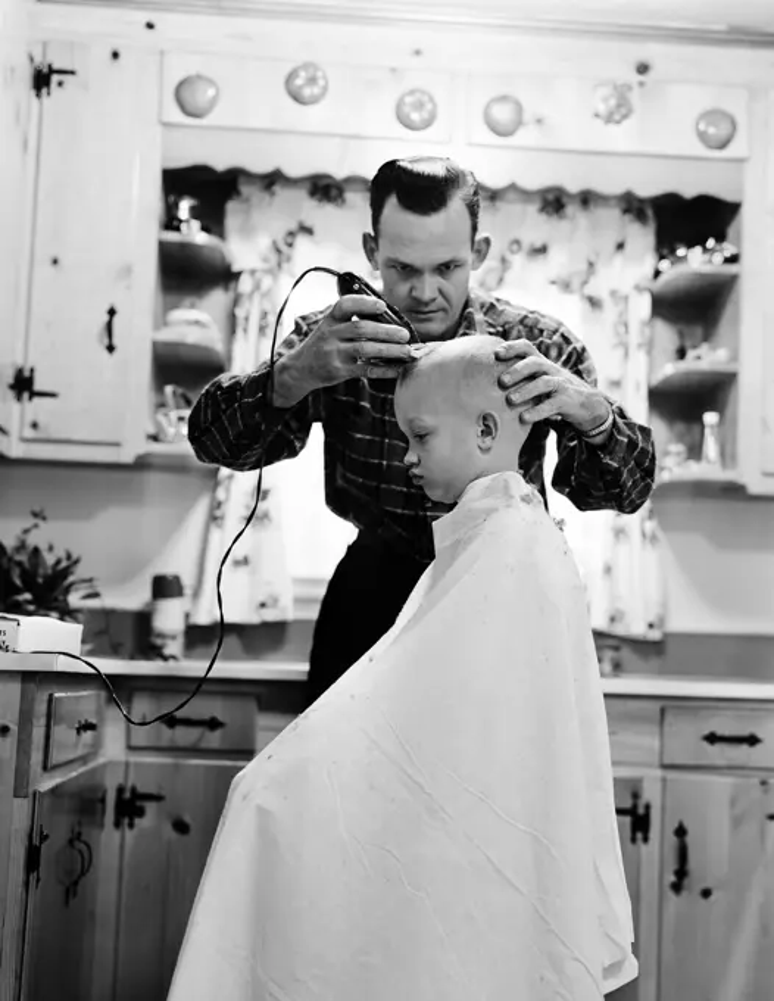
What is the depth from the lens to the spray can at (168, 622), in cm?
299.2
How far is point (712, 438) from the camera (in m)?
3.178
